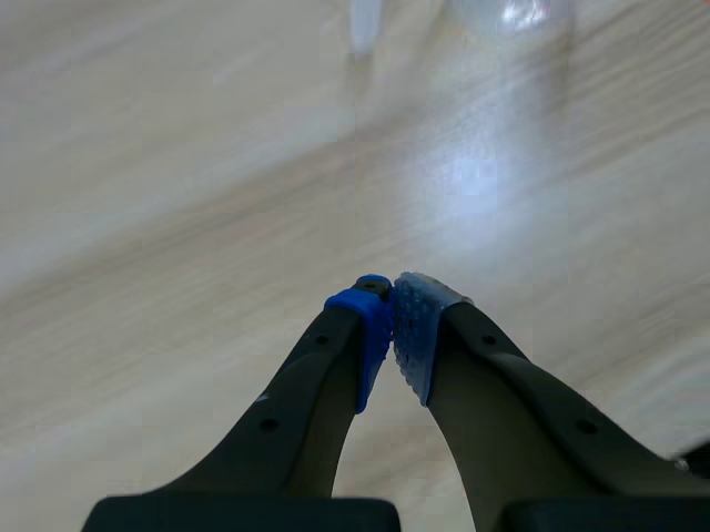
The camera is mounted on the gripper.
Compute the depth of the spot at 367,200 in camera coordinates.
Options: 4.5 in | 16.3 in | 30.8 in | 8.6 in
8.6 in
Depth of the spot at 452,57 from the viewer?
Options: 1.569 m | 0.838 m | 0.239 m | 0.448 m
0.239 m
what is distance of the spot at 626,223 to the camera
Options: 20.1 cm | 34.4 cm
20.1 cm
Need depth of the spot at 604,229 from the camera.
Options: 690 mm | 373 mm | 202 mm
202 mm
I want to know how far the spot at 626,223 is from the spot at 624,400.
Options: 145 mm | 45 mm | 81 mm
81 mm
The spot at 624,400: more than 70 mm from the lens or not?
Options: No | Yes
Yes
